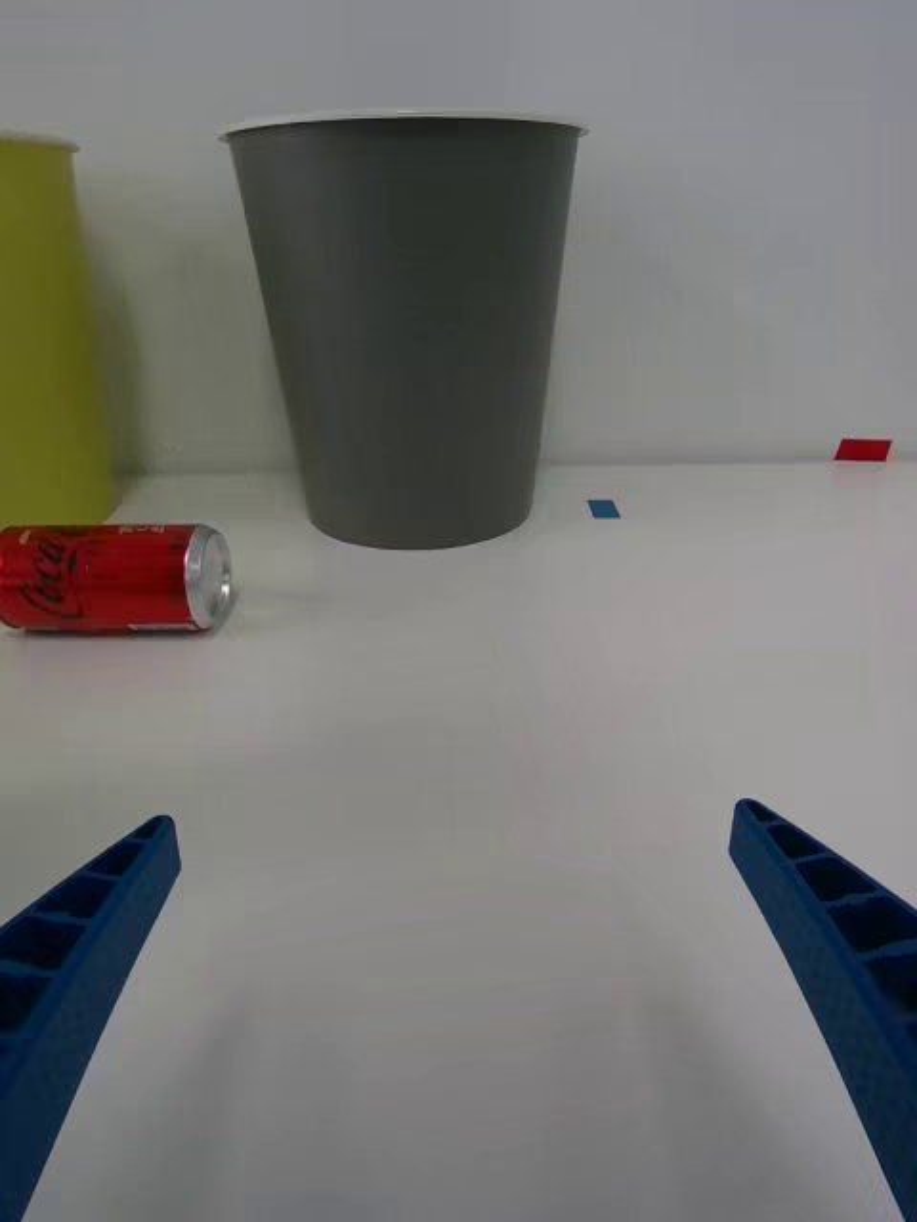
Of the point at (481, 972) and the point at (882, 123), the point at (481, 972) is lower.
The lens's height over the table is 18.7 cm.
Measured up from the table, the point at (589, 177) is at 21.1 cm.
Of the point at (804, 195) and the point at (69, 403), the point at (804, 195) is higher.
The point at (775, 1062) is 0.0 cm above the table.
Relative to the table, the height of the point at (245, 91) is 26.3 cm.
